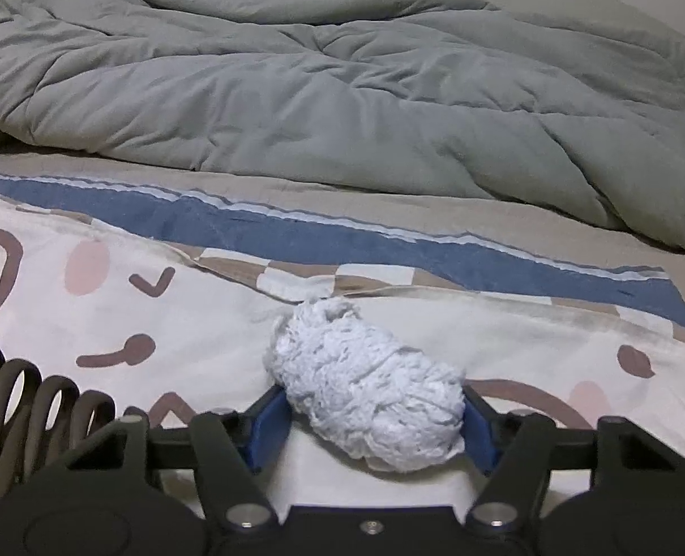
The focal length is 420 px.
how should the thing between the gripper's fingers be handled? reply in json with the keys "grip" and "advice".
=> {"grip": "gentle", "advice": "it looks soft, so squeeze just enough to hold it and lift slowly so no loose strands snag"}
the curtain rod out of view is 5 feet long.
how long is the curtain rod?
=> the curtain rod is 5 feet long.
Estimate depth: the white yarn ball at 369,389. Report lengths in cm.
=> 13.1
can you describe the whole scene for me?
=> a black gripper with blue pads is closed around a lumpy white bundle that looks like fabric or yarn. below it is a cream cloth with brown and pink printed shapes and a checked border. behind that there's a blue strip with a white edge and a rumpled grey-green duvet.
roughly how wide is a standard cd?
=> a standard cd is about 12 cm across.
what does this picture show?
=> it shows a gripper holding a crumpled white bundle over a printed cloth, with a puffy duvet in the background.
